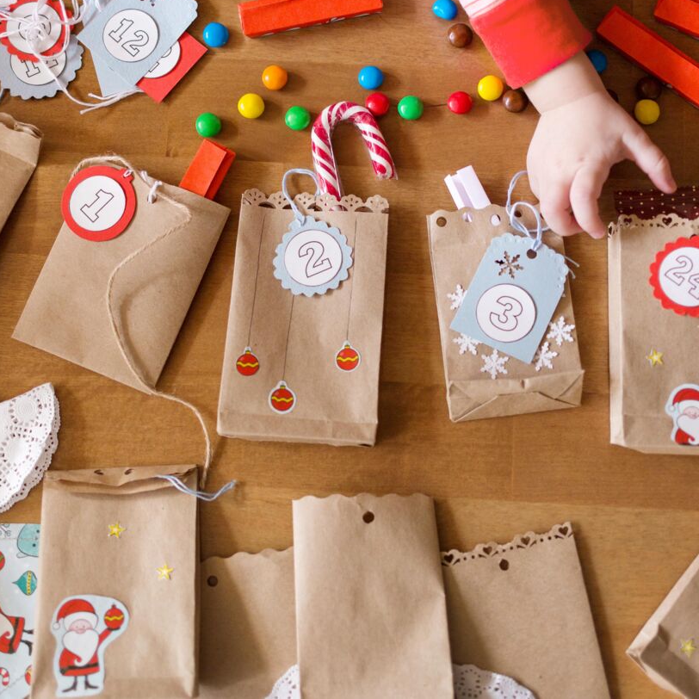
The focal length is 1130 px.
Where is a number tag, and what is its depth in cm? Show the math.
Pixel: (513, 295)
Edge pixels: (488, 343), (541, 244)
Size in the image = √((541 − 488)² + (343 − 244)²) = 112 px
Real size ≈ 6.3 cm
Distance from the camera = focal length × real size ÷ size in the image = 1130 × 6.3 ÷ 112 = 63.6 cm
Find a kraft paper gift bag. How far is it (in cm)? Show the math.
Pixel: (684, 324)
Edge pixels: (677, 192), (695, 452)
Size in the image = √((695 − 677)² + (452 − 192)²) = 261 px
Real size ≈ 14.6 cm
Distance from the camera = focal length × real size ÷ size in the image = 1130 × 14.6 ÷ 261 = 63.2 cm
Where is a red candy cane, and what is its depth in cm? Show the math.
Pixel: (329, 154)
Edge pixels: (338, 196), (349, 102)
Size in the image = √((349 − 338)² + (196 − 102)²) = 95 px
Real size ≈ 5.5 cm
Distance from the camera = focal length × real size ÷ size in the image = 1130 × 5.5 ÷ 95 = 65.4 cm
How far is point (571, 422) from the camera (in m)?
0.644
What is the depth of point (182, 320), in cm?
64.9
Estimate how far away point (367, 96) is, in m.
0.677
